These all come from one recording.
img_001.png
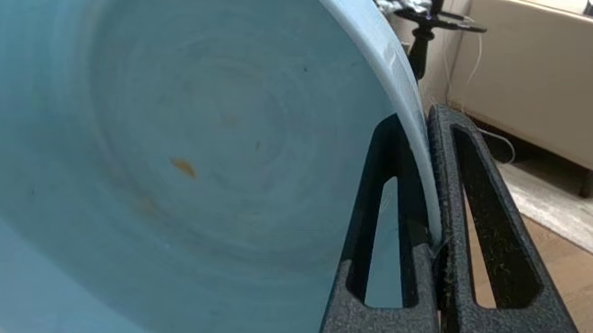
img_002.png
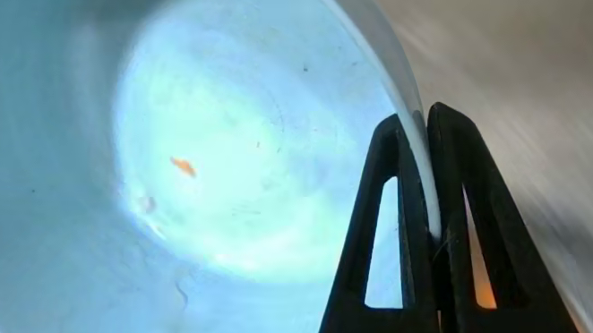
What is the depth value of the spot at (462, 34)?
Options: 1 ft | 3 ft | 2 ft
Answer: 2 ft
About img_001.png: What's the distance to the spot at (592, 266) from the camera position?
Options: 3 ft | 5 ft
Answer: 5 ft
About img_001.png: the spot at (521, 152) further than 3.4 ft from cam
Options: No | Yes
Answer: Yes
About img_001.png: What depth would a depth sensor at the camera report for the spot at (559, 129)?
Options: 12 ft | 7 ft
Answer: 7 ft
